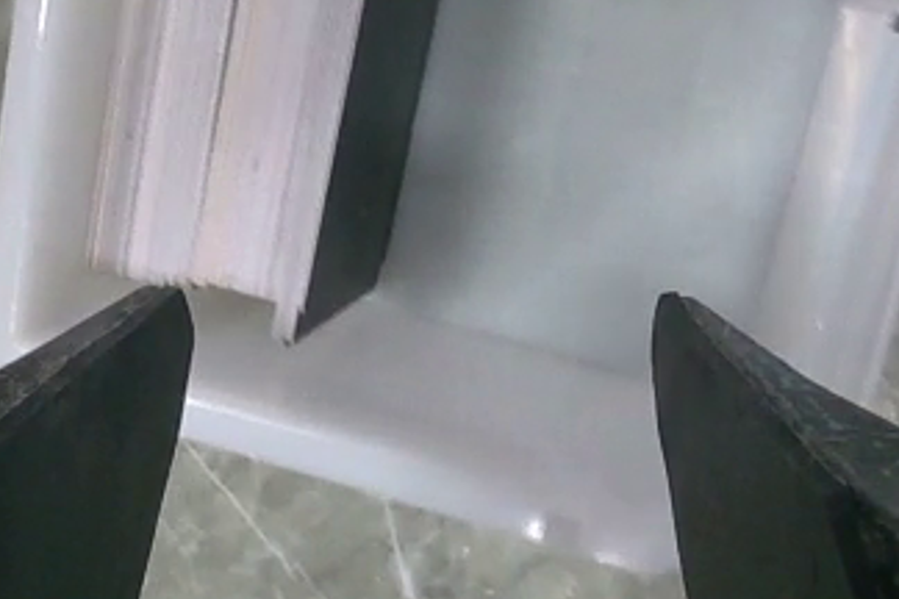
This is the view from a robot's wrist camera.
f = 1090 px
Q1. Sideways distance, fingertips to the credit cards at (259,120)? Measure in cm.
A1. left 4.4

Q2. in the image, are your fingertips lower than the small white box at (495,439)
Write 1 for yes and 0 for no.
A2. 0

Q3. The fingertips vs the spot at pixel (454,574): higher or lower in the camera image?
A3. higher

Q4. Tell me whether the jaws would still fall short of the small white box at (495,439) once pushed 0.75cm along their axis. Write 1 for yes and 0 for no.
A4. 1

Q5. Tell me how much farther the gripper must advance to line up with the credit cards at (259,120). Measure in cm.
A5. 7.0

